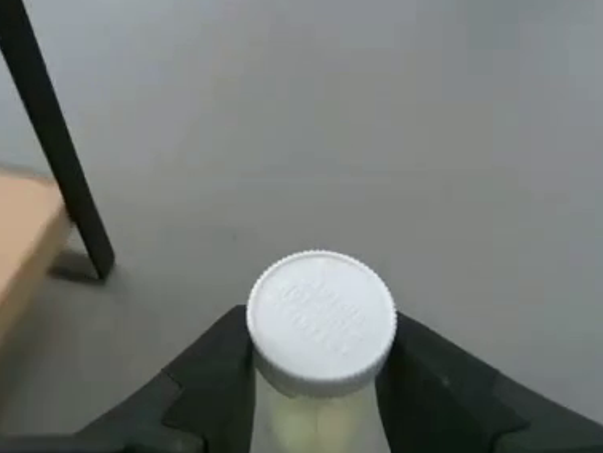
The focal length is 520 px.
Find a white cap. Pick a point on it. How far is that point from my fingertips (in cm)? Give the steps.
Where the fingertips would meet: at (315, 329), depth ≈ 11.0 cm
White cap: at (321, 316), depth ≈ 9.4 cm
Forward = object depth - fingertip depth = 9.4 - 11.0 = -1.6 cm
Right of the fingertips ≈ 0.0 cm
Down from the fingertips ≈ -0.5 cm
Straight-line distance = sqrt(forward^2 + right^2 + down^2) = sqrt((-1.6)^2 + 0.0^2 + (-0.5)^2) = 1.7 cm
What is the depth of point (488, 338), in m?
0.186
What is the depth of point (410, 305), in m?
0.195
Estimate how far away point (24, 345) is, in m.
0.185
